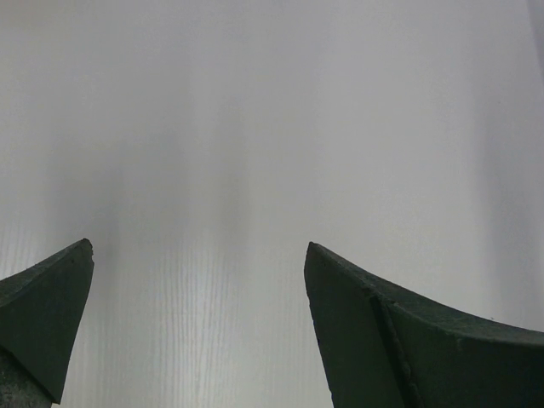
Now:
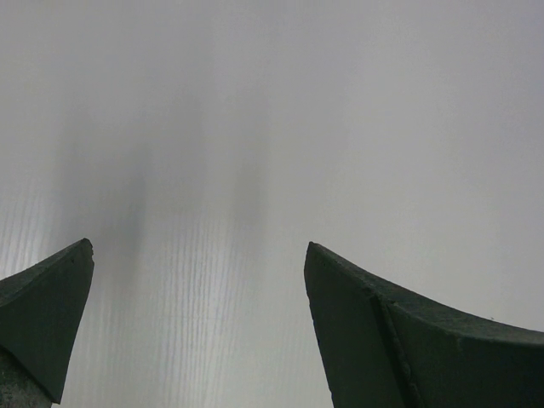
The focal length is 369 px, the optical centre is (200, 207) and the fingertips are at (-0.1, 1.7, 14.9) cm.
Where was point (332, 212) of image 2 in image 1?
[314, 213]
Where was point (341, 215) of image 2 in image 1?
[323, 215]
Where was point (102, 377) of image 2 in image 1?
[99, 373]
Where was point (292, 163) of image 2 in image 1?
[272, 170]
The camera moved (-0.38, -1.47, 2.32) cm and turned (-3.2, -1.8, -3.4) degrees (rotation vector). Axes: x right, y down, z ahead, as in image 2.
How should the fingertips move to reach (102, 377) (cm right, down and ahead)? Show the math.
Match in image 1: (99, 373)
Lens distortion: small
With the camera's turn undone = (99, 373) rotated by (3.2, 1.8, 3.4) degrees = (105, 342)
Disparity in y = 342 − 377 = -35 px
Pixels from centre = 342 − 207 = 135 px
Depth = (focal length × move down − pixels from centre × move ahead) ÷ disparity = (369 × (-1.47) − 135 × 2.32) ÷ (-35) = (-542.43 − 313.2) ÷ (-35) = -855.63 ÷ (-35) = 24.4 cm
Right of the camera = (x − centre x) × depth ÷ focal length = (102 − 200) × 24.4 ÷ 369 = -6.5 cm
Down from the camera = (y − centre y) × depth ÷ focal length = (377 − 207) × 24.4 ÷ 369 = 11.2 cm
Offset = (right, down, depth) − fingertips = (-6.5, 11.2, 24.4) − (-0.1, 1.7, 14.9) = (-6.4, 9.5, 9.5) cm
Would closing now pinch that exact spot? no
